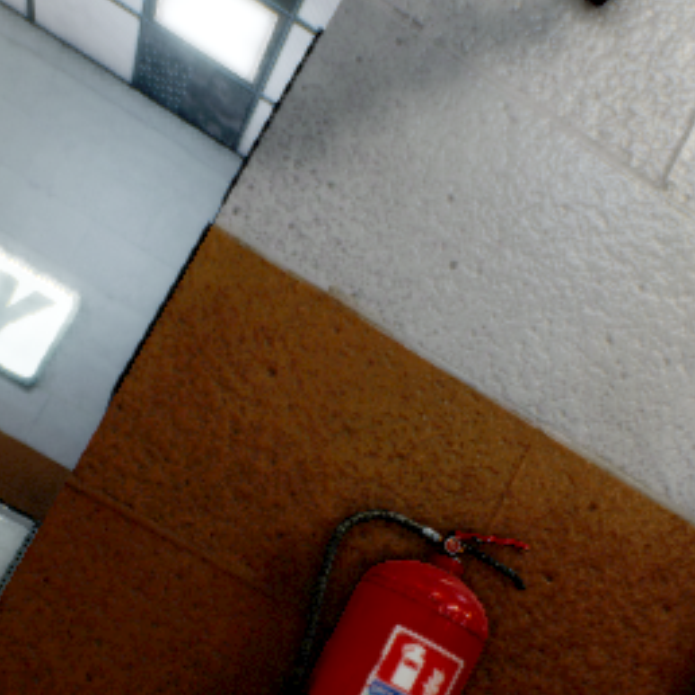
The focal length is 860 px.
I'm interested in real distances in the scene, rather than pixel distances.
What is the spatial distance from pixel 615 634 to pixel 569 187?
731mm

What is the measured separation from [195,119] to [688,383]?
6.01m

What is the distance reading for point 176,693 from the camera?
117cm

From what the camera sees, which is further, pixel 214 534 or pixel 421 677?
pixel 214 534

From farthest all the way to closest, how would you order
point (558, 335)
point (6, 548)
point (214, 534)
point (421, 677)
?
point (6, 548)
point (558, 335)
point (214, 534)
point (421, 677)

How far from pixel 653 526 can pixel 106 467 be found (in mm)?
895

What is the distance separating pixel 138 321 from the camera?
21.8 feet

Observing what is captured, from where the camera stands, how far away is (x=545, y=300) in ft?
4.91

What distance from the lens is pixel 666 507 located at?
1.49 metres

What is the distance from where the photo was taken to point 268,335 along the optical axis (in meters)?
1.33

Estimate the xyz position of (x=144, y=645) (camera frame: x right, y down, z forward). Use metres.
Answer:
(-0.29, 0.43, 1.17)

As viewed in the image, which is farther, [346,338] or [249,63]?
[249,63]

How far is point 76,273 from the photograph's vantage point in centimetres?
658

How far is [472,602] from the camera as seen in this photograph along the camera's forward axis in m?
1.15

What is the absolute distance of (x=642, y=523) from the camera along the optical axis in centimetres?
147

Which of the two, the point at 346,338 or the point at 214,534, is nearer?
the point at 214,534

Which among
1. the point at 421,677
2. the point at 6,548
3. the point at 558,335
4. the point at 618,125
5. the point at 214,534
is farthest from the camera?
the point at 6,548

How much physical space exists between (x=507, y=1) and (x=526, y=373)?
0.60 m

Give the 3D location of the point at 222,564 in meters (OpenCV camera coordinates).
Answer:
(-0.19, 0.32, 1.23)

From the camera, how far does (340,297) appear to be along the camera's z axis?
1385 mm

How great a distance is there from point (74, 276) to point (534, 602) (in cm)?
579

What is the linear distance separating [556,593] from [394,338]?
48 centimetres

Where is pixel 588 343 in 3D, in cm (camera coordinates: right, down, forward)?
(38, 1, 151)
